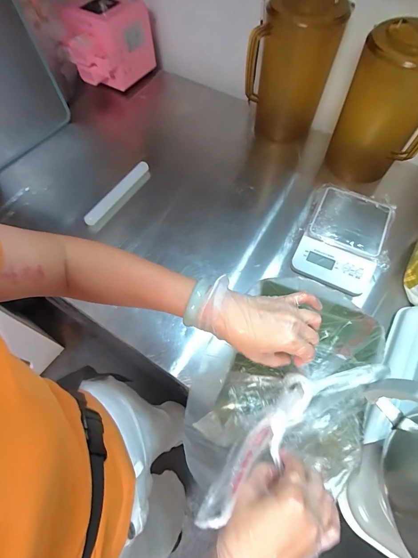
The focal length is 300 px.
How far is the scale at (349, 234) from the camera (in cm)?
63.9
